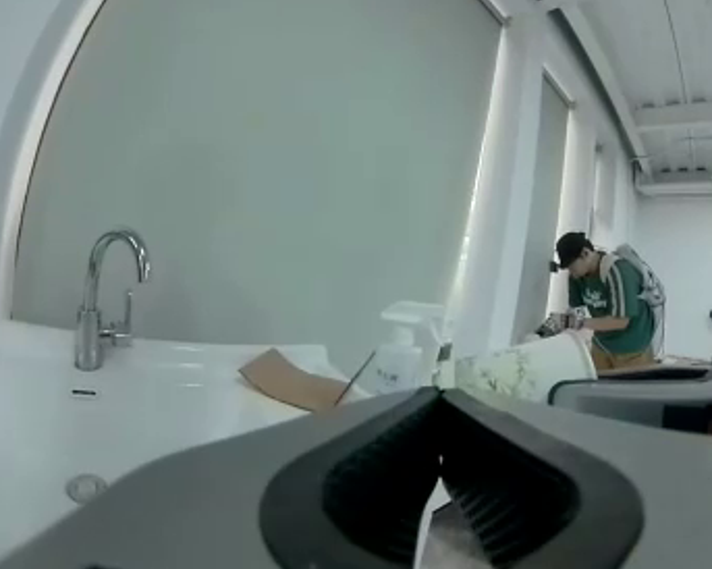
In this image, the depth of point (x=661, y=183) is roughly 215.9 centimeters.
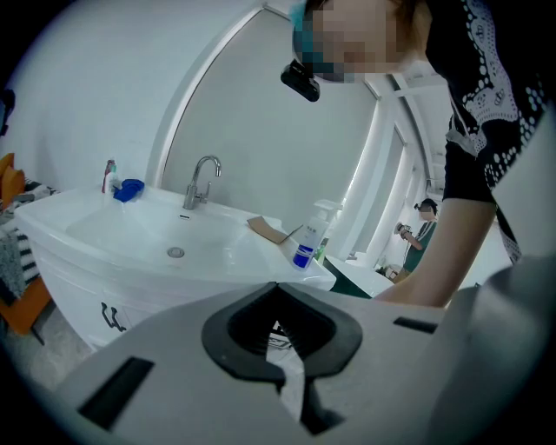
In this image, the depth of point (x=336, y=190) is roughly 117.8 centimeters.
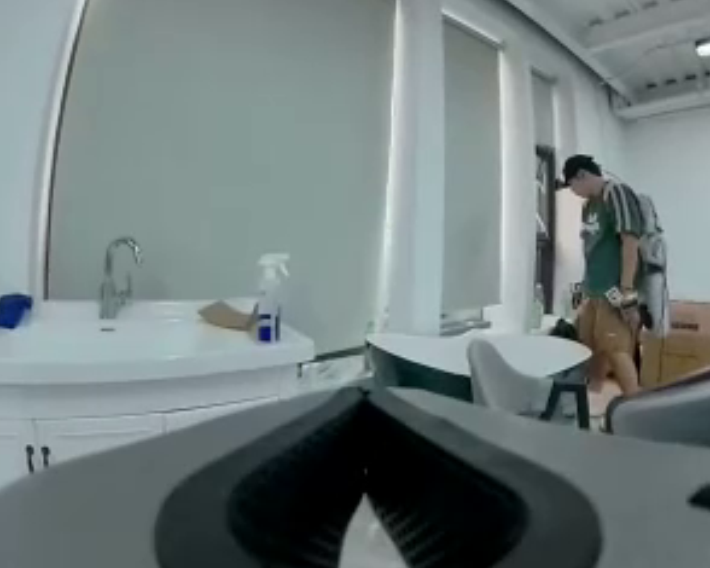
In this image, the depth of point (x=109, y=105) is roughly 110.5 centimeters.
